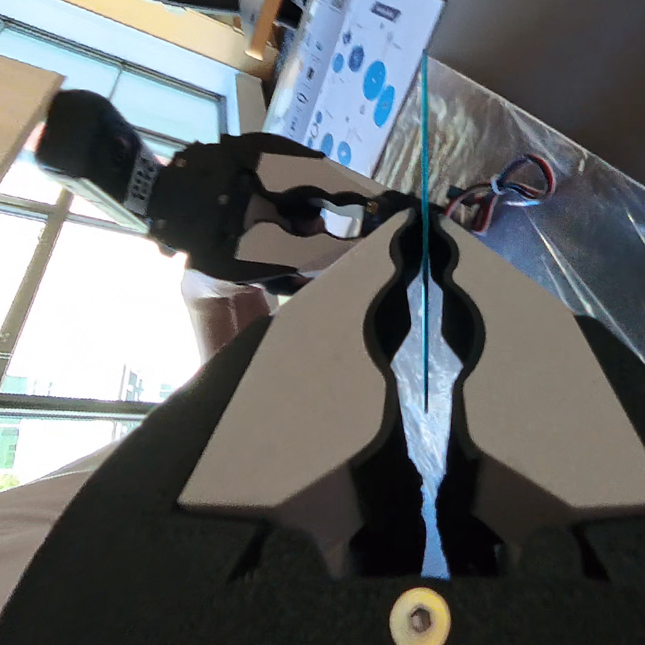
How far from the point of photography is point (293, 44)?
0.699m

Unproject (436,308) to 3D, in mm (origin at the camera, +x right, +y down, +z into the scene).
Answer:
(65, -9, 277)

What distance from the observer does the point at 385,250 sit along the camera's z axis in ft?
0.369

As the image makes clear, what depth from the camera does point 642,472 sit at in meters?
0.062

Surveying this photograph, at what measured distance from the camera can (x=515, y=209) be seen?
0.222 meters

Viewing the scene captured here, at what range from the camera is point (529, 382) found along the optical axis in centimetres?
7.8

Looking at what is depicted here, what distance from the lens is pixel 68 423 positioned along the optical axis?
2223 mm

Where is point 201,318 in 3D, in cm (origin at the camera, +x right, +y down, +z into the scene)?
(-9.4, -0.7, 46.0)

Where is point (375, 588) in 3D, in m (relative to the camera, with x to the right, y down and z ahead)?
(0.006, 0.027, 0.055)

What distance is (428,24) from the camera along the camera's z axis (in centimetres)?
33.4

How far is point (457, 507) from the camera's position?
0.226 metres

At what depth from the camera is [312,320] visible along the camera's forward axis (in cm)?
9.8
